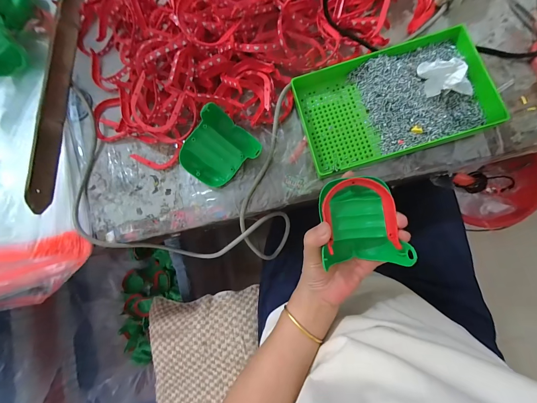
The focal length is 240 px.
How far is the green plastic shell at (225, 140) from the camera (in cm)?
34.1
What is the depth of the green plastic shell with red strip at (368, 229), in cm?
27.5
